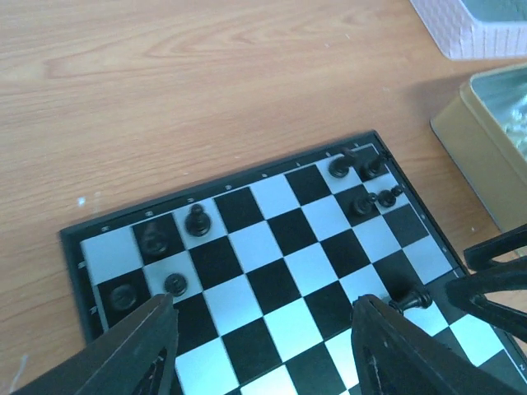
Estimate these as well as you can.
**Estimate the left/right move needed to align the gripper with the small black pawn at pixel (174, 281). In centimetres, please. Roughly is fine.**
left: 6 centimetres

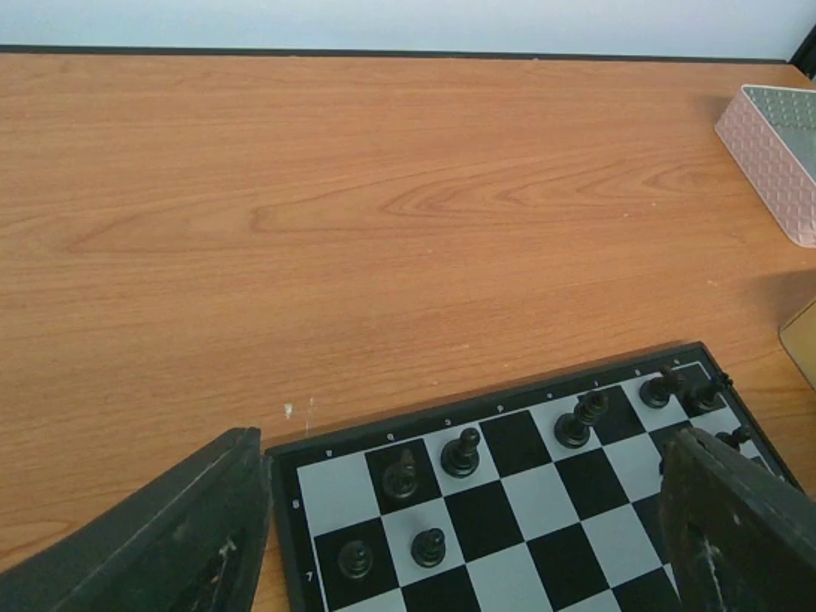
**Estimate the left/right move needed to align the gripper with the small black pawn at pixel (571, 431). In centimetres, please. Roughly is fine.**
right: 6 centimetres

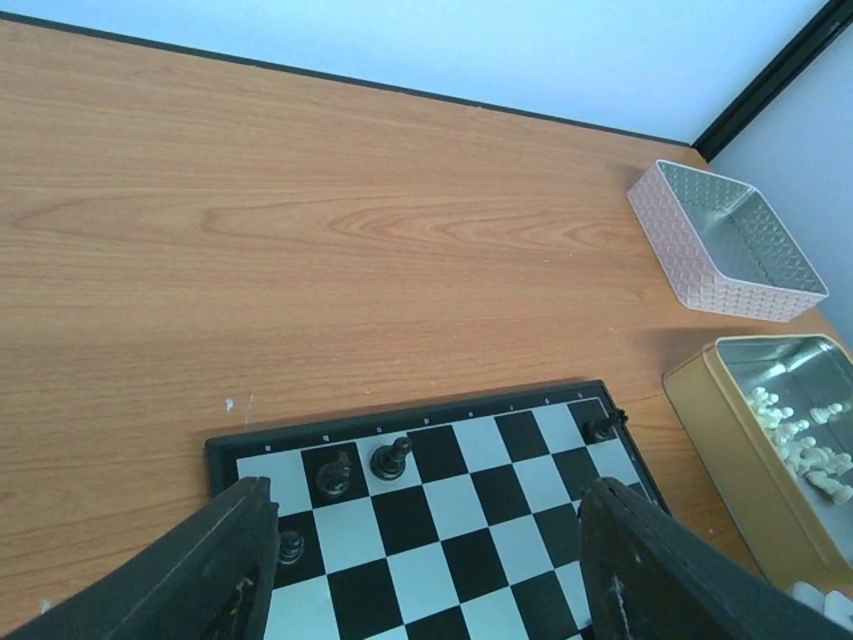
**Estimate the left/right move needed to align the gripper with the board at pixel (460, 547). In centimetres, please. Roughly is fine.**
right: 2 centimetres

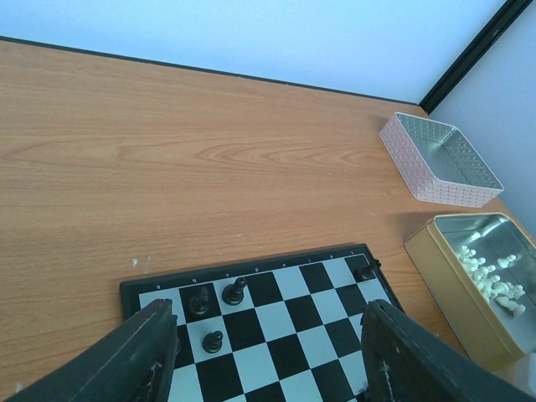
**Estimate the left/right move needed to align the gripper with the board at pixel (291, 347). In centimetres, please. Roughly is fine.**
right: 2 centimetres

